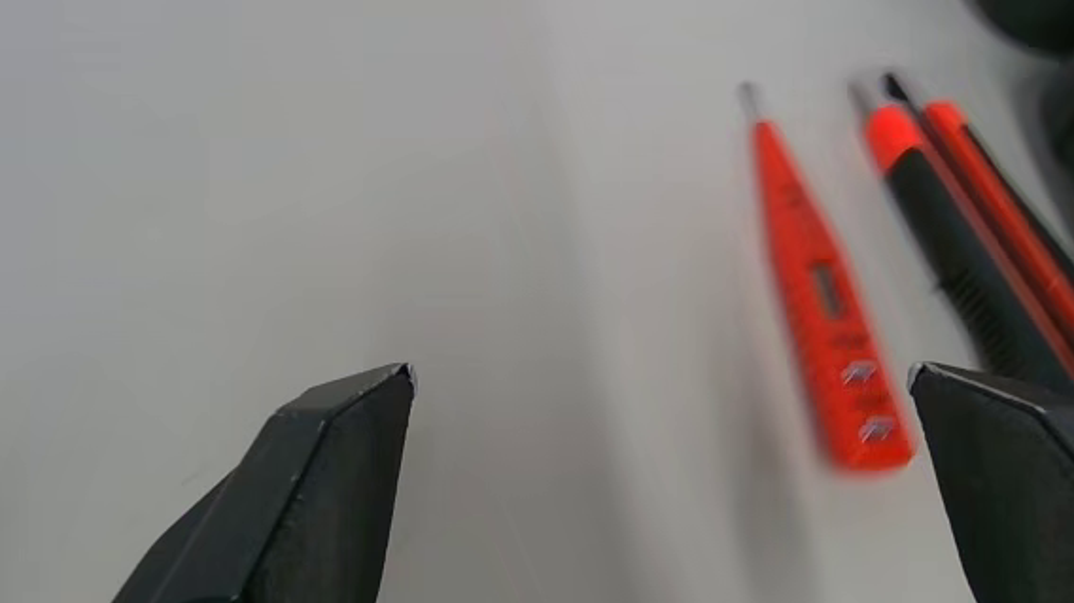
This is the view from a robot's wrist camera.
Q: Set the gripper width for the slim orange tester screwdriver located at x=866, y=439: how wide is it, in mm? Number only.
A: 18
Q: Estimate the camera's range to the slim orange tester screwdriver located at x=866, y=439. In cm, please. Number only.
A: 16.5
